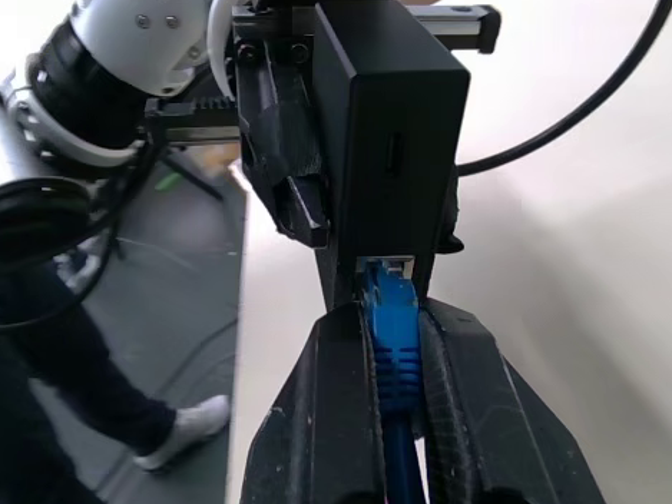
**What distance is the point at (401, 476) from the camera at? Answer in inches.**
Around 3.0 in

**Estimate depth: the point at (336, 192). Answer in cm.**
Around 9.7 cm

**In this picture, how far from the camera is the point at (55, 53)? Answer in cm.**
Around 24.0 cm

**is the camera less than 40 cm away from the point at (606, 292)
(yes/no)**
Yes

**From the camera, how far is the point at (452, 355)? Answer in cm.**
Around 7.2 cm

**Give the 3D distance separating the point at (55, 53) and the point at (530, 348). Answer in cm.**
Around 23.6 cm

